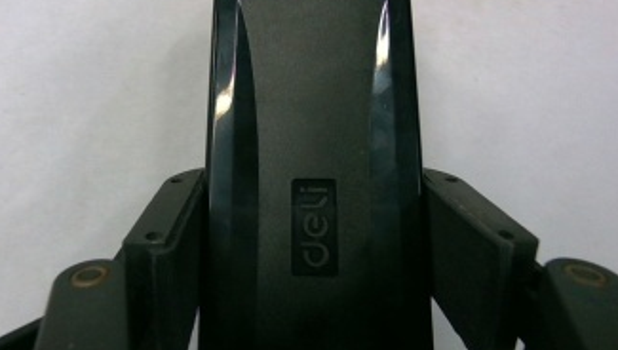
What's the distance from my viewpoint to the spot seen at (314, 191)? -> That's 8.6 cm.
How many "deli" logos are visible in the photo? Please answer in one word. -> One
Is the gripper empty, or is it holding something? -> The gripper is holding an object between its jaws.
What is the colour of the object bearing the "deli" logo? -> The object bearing the "deli" logo is black.
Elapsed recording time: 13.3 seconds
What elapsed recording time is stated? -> The stated elapsed recording time is 13.3 seconds.
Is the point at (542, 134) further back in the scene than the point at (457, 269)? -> Yes
